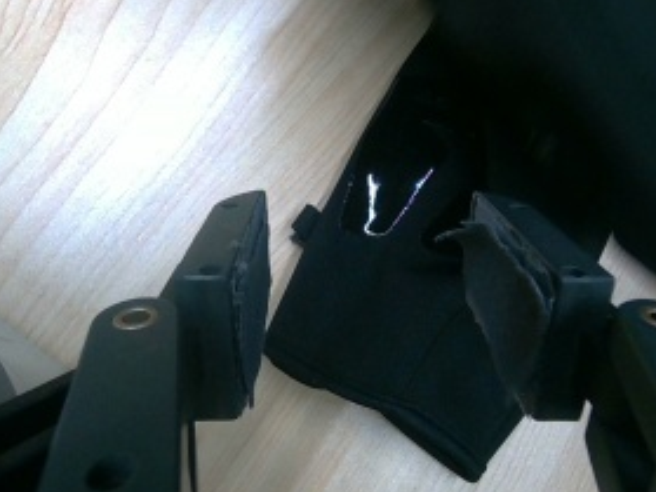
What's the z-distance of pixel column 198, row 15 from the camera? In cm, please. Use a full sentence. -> From the viewpoint of this photo, pixel column 198, row 15 is 19.8 centimetres away.
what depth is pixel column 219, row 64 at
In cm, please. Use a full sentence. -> Measured from the camera, pixel column 219, row 64 is 19.4 centimetres away.
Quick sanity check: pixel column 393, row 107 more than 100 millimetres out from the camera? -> yes
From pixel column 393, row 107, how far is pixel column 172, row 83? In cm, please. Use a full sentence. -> The estimated distance from pixel column 172, row 83 to pixel column 393, row 107 is 8.3 centimetres.
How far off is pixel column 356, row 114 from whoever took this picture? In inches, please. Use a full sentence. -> Pixel column 356, row 114 appears at a camera distance of 7.7 inches.
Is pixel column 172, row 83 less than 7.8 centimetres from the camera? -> no
